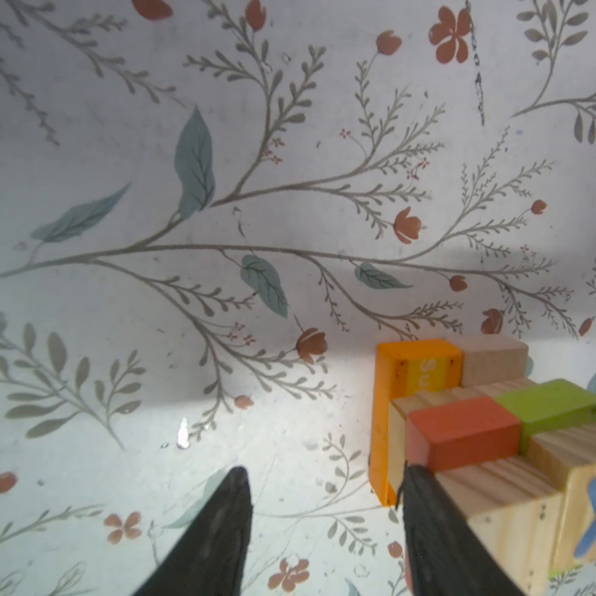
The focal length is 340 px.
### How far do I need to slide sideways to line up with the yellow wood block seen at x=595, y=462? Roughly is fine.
7 cm right

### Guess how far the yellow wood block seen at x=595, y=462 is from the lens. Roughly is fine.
roughly 9 cm

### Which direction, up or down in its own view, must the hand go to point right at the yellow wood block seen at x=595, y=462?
up

